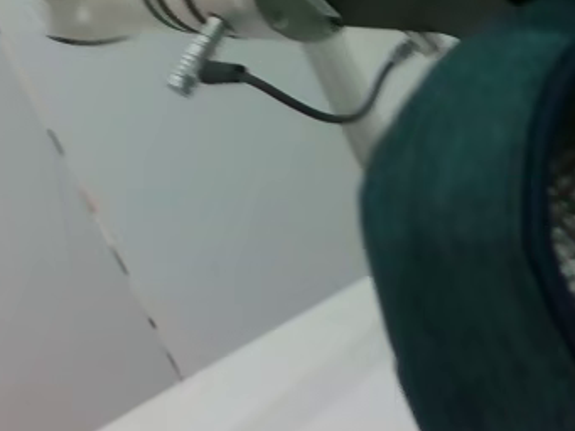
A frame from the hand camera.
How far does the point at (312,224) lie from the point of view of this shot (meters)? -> 1.32 metres
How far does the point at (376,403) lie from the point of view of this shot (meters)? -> 0.53 metres
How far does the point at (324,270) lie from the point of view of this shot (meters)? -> 1.33 metres
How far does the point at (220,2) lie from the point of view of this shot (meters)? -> 0.38 metres
